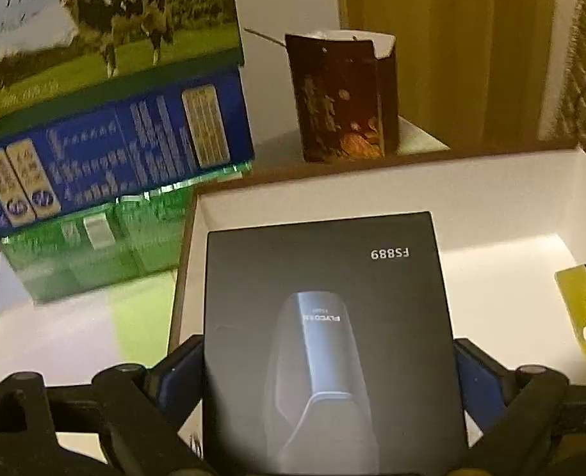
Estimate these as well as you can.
Quick one: depth of the open white-lined box at column 501, row 200? Answer: Approx. 16.0 inches.
camera-to-spot at pixel column 193, row 67 minus camera-to-spot at pixel column 319, row 367? Answer: Approx. 8.9 inches.
How far away does the black shaver box at column 331, row 334 sit from the point where this was shot? Answer: Approx. 5.4 inches.
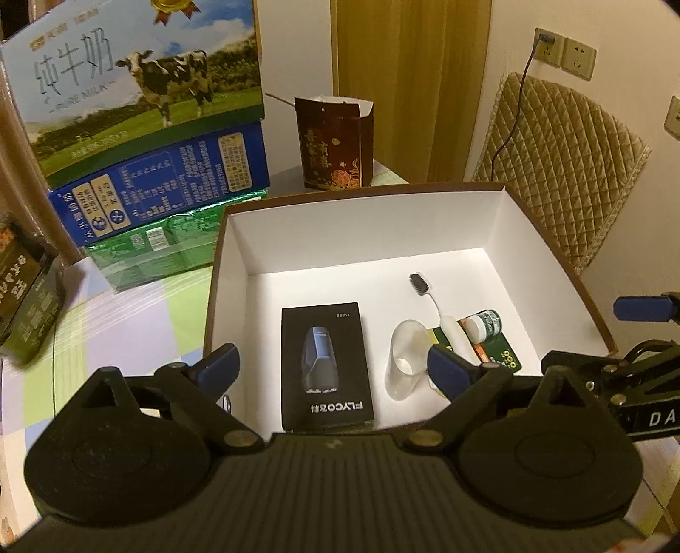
Quick one: depth of the dark red paper bag at column 336, row 145? Answer: Approx. 17.6 inches.
How far away does the spot at pixel column 421, row 58 sit from the point where this was shot? Answer: Approx. 22.6 inches.
